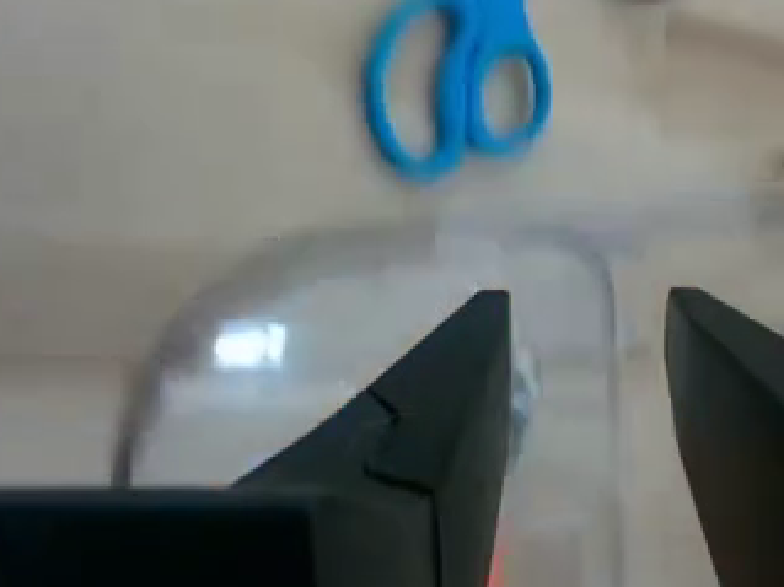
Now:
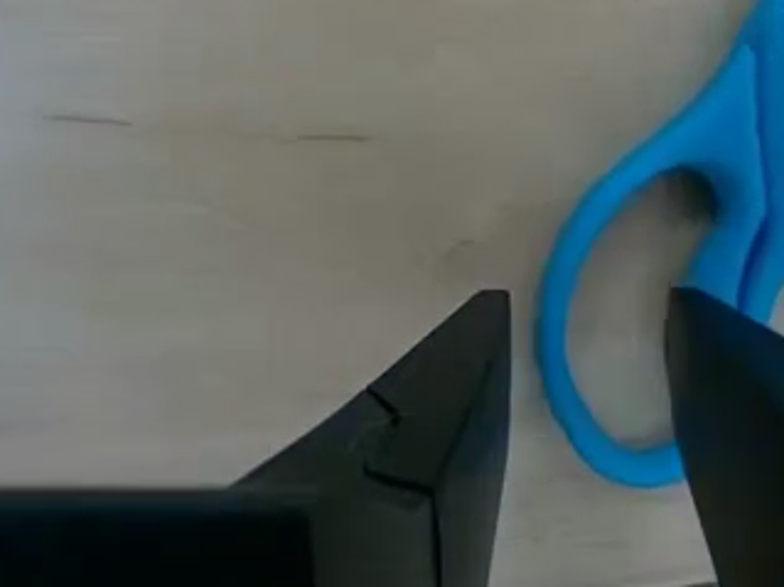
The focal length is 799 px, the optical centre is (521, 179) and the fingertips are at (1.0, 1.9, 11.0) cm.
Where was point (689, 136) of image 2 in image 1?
out of view
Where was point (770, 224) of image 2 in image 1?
[480, 42]
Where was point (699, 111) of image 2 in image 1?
out of view
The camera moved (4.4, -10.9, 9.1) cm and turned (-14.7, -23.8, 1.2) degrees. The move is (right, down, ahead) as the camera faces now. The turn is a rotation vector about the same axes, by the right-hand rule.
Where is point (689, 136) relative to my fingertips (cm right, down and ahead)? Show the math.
Match in image 1: out of view, so can't triangulate
Depth by eye ≈ 11.2 cm
Right of the camera = (x − centre x) × depth / focal length = (689 − 521) × 11.2 / 799 = 2.4 cm
Down from the camera = (y − centre y) × depth / focal length = (136 − 179) × 11.2 / 799 = -0.6 cm
Offset = (right, down, depth) − fingertips = (2.4, -0.6, 11.2) − (1.0, 1.9, 11.0) = (1.4, -2.5, 0.2) cm
Between the fingers? no
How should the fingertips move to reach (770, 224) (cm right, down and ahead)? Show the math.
Match in image 1: (480, 42)
Lens distortion: small
Without the rotation = (480, 42) rotated by (14.7, 23.8, -1.2) degrees = (833, -209)
Shift in y = -209 − 224 = -433 px
Pixels from centre = -209 − 179 = -388 px
Depth = (focal length × move down − pixels from centre × move ahead) / shift = (799 × (-10.9) − (-388) × 9.1) / (-433) = (-8709.1 − (-3530.8)) / (-433) = -5178.3 / (-433) = 12.0 cm
Right of the camera = (x − centre x) × depth / focal length = (770 − 521) × 12.0 / 799 = 3.7 cm
Down from the camera = (y − centre y) × depth / focal length = (224 − 179) × 12.0 / 799 = 0.7 cm
Offset = (right, down, depth) − fingertips = (3.7, 0.7, 12.0) − (1.0, 1.9, 11.0) = (2.7, -1.2, 1.0) cm
Between the fingers? maybe
